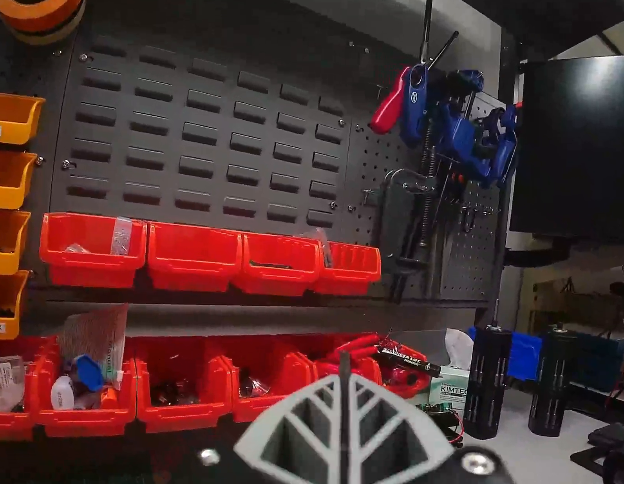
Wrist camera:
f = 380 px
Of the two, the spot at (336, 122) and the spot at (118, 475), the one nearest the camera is the spot at (118, 475).
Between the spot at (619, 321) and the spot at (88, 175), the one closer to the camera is the spot at (88, 175).
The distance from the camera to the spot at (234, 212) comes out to 620 mm.
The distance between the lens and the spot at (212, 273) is 442 mm.
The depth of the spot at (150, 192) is 560 mm.
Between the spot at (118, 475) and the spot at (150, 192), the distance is 384 mm.
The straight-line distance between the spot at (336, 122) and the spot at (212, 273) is 394 mm.
